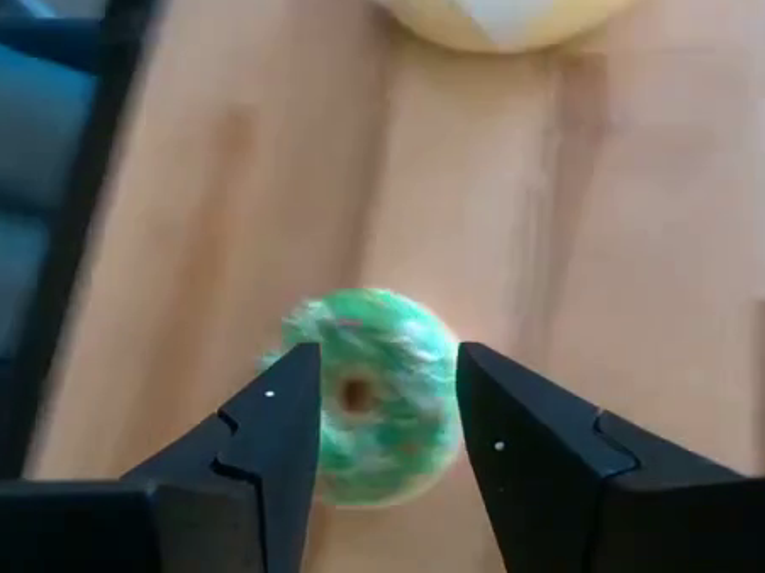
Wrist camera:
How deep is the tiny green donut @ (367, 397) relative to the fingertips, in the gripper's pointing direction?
0.008m
